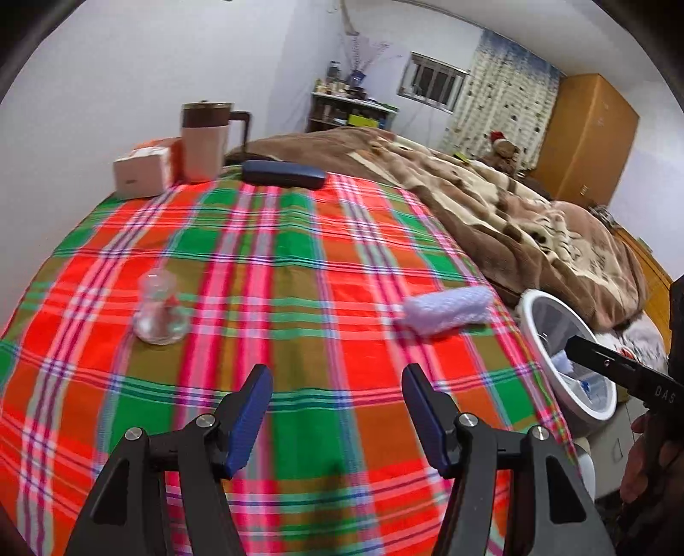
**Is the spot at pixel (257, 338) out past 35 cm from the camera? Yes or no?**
no

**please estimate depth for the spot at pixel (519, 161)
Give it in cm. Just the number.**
186.1

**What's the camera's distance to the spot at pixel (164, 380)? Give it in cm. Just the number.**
13.9

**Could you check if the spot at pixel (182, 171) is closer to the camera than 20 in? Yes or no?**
yes

